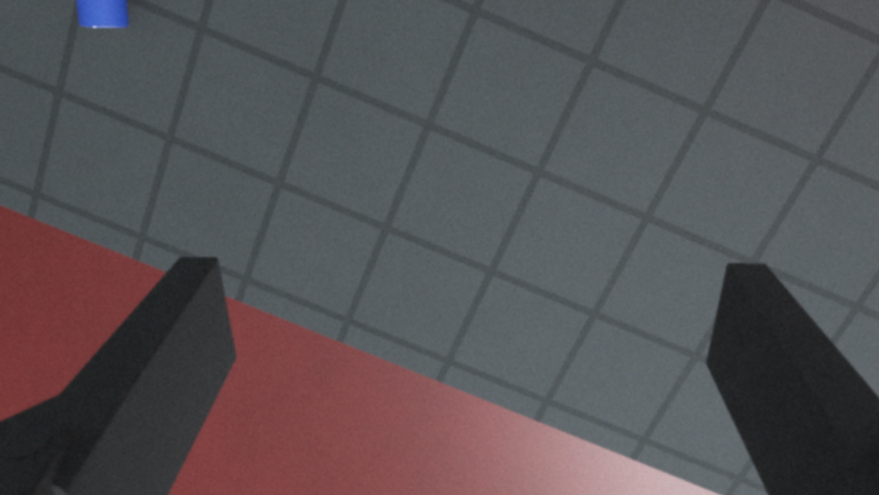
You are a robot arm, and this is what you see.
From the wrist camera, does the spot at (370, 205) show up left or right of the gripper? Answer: left
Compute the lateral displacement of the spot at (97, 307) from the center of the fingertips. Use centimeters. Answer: left: 14.7 centimetres
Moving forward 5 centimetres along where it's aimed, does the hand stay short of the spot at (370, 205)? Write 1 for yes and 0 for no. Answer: 1
